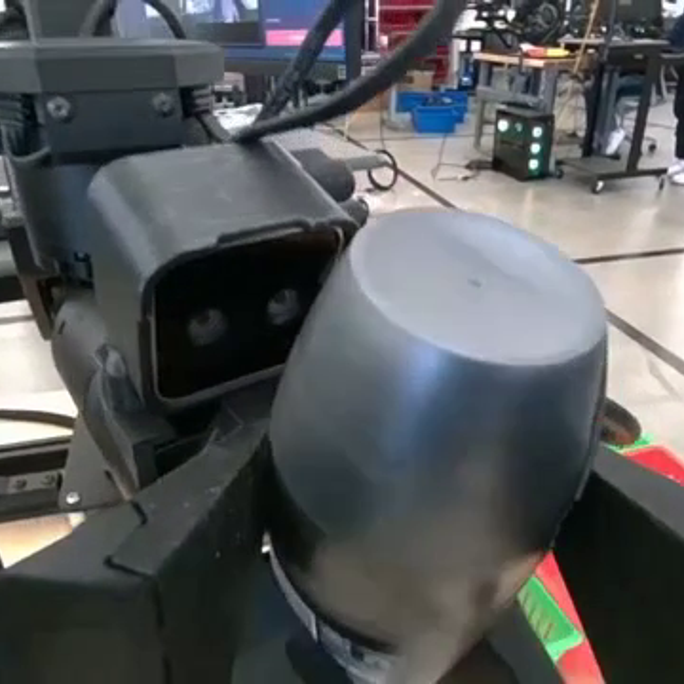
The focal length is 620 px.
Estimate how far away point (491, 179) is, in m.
4.92
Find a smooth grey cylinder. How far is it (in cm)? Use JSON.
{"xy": [436, 418], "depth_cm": 7.4}
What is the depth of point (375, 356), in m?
0.08
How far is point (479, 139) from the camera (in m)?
5.69
